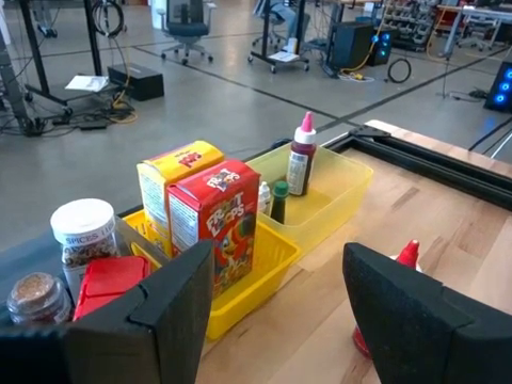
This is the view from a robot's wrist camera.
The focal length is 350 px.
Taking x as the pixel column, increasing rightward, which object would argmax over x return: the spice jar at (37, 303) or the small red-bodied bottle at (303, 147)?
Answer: The small red-bodied bottle.
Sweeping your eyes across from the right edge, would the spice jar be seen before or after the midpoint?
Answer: After.
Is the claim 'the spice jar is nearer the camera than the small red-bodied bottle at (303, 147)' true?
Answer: Yes.
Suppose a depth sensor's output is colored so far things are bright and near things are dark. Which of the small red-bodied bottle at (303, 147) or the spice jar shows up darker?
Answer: The spice jar.
